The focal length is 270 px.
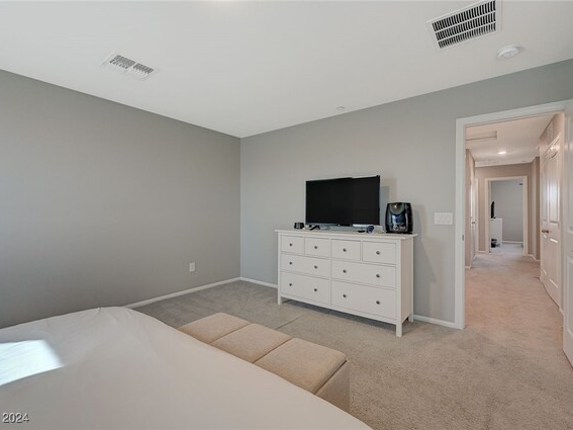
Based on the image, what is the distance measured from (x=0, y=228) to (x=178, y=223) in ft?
5.81

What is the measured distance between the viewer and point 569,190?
2132 millimetres

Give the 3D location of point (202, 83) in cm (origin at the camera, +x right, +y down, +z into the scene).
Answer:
(-86, -135, 286)

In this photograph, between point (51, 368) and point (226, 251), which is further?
point (226, 251)

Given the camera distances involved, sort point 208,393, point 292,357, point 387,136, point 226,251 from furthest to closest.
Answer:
point 226,251 > point 387,136 > point 292,357 > point 208,393

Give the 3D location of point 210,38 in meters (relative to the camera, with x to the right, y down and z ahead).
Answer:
(-0.58, -1.34, 2.12)

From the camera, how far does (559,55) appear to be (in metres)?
2.24

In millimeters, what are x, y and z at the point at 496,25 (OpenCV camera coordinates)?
(1484, -1333, 1891)

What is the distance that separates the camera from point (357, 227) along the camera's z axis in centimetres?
343

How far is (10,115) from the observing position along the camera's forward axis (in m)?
2.69

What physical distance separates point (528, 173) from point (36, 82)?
33.4 ft

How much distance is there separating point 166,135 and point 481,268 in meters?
6.58

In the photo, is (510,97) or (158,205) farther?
(158,205)

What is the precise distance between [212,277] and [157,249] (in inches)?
40.6

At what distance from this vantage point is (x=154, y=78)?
2760 mm

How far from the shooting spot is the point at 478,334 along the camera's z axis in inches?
105

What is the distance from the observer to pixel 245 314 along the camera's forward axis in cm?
328

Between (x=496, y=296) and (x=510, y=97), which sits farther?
(x=496, y=296)

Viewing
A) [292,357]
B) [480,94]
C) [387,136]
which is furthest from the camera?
[387,136]

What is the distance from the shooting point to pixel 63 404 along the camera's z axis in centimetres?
89

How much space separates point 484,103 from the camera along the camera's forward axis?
106 inches

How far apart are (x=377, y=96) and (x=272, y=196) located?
2.16 m

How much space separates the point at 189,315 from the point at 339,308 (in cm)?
175
